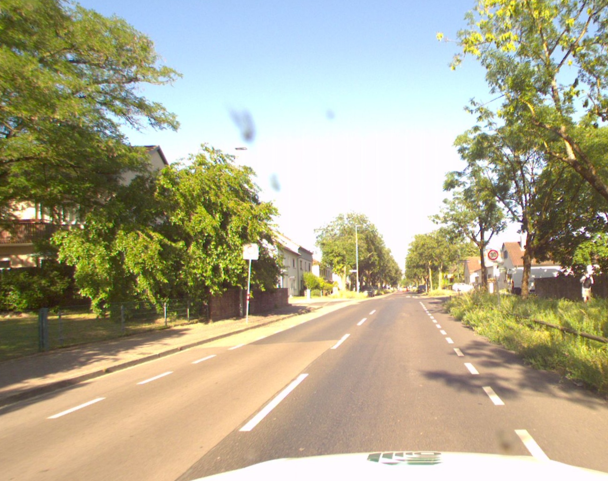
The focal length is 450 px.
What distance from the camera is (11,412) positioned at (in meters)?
7.21

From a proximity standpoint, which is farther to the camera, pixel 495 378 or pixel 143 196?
pixel 143 196

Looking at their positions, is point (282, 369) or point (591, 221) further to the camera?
point (591, 221)

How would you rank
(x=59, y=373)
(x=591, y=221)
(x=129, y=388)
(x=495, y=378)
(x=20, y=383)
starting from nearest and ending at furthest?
(x=495, y=378)
(x=129, y=388)
(x=20, y=383)
(x=59, y=373)
(x=591, y=221)

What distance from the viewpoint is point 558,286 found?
84.4 feet

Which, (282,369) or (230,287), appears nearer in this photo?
(282,369)

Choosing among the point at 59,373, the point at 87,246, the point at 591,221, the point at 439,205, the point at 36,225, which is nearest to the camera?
the point at 59,373

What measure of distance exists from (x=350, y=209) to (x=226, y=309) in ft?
144

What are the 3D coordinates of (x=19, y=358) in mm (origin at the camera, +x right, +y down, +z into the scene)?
(-6162, 2657, 11526)

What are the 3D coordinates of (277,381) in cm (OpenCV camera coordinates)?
(-38, 225, 743)

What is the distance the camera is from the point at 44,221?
25.6 meters

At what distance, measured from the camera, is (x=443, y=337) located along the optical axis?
12.0m

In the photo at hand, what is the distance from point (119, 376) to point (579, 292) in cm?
2249

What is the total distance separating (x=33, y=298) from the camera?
801 inches

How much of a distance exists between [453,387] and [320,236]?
58.5 metres

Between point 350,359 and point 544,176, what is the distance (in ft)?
47.8

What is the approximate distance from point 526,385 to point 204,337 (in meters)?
11.1

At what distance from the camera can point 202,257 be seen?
64.4ft

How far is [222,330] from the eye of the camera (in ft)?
57.3

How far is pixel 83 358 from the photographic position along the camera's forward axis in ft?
37.8

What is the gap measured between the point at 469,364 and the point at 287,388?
3.53 meters

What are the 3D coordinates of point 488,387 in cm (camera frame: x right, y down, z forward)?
(266, 209, 604)

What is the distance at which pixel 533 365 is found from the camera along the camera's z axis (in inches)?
292
